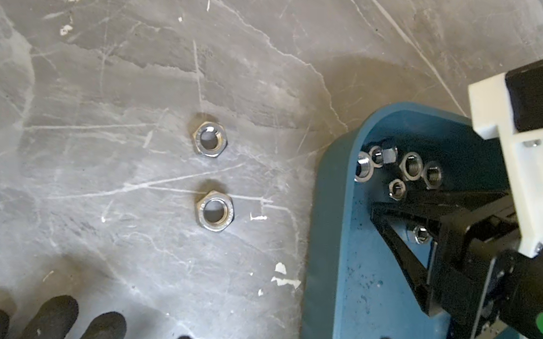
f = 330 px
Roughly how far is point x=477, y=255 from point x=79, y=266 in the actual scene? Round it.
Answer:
Close to 22 cm.
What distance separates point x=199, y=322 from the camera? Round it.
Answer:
Maybe 22 cm.
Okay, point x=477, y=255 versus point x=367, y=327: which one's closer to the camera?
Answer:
Point x=477, y=255 is in front.
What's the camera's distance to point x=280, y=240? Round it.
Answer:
I'd estimate 24 cm.
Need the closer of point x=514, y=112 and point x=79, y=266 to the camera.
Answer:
Point x=514, y=112 sits closer.
